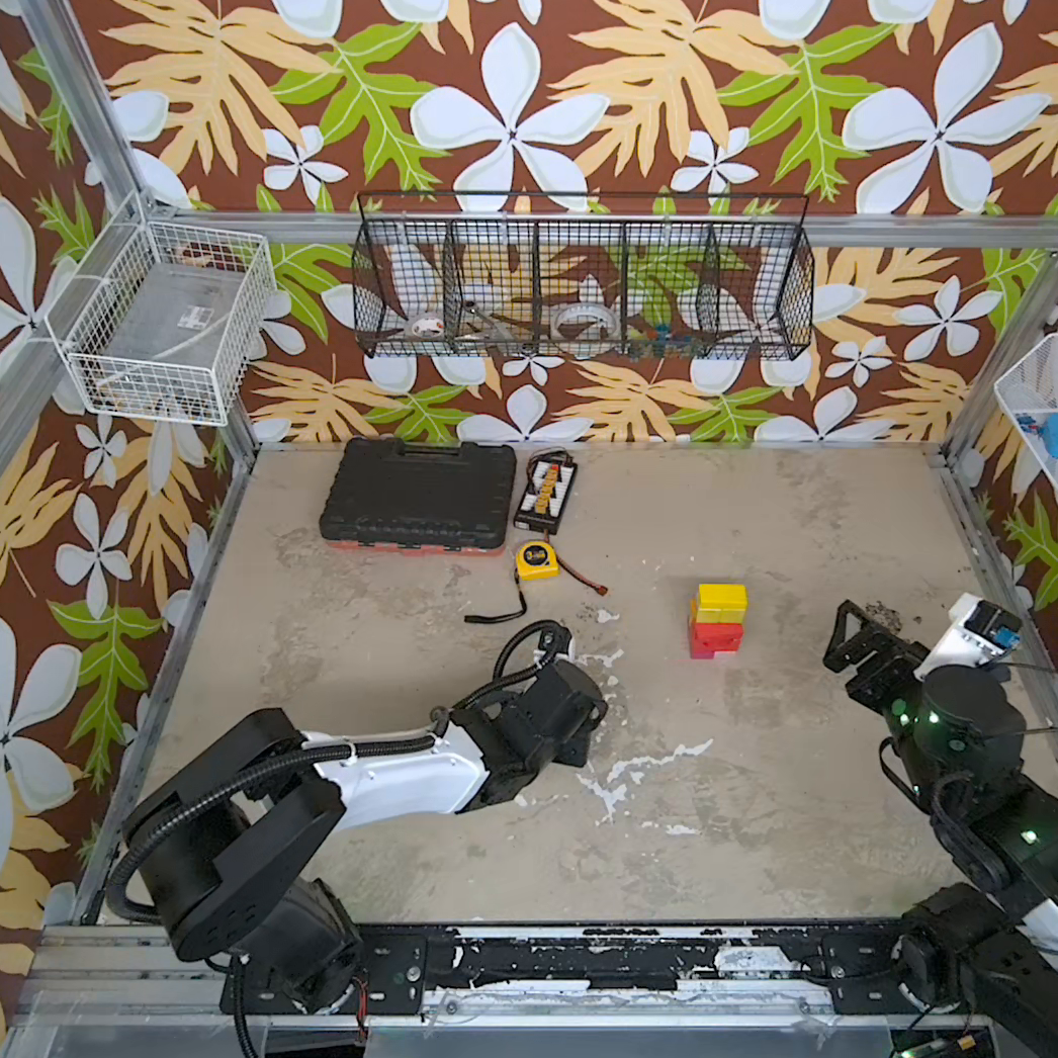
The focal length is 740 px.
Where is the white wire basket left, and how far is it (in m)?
(162, 320), 0.869 m
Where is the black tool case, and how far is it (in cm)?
(397, 496), 110.5 cm
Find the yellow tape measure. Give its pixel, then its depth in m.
(538, 560), 1.061 m
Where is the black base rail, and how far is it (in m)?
(392, 969), 0.755 m
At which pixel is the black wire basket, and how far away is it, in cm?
(538, 273), 98.6 cm
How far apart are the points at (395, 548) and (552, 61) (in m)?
0.643
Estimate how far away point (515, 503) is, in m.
1.133
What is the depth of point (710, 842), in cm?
84.1
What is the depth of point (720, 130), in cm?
86.5
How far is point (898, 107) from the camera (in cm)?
84.8
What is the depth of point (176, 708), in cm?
95.0
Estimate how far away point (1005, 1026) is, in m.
0.609
